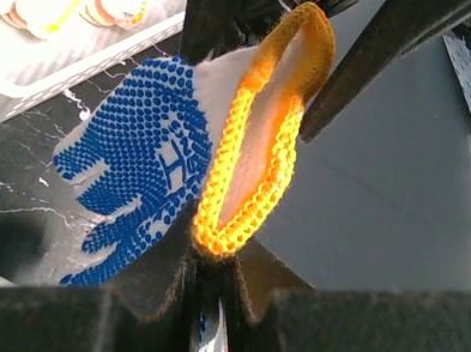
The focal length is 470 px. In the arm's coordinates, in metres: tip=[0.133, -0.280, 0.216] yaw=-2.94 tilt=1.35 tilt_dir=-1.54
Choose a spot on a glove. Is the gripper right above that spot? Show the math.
Glove: at (136, 161)
Going straight down, the gripper lands at: (21, 287)
Offset right in the image ~ -0.004 m
Offset up in the image ~ 0.034 m
Image right, in the arm's axes = (cos(yaw), sin(yaw)) = (cos(-2.94), sin(-2.94)) = (-0.980, -0.200)
Image up, in the arm's axes = (-sin(yaw), cos(yaw)) = (0.200, -0.980)
Move = offset right * image right + offset up * image up = -0.004 * (-0.980, -0.200) + 0.034 * (0.200, -0.980) = (0.011, -0.033) m
Goal = tip + move = (0.133, -0.280) + (0.011, -0.033) = (0.144, -0.313) m
Distance to move = sqrt(0.011**2 + (-0.033)**2) = 0.035 m
Lined up (within 0.02 m)? 0.035 >= 0.02, so no
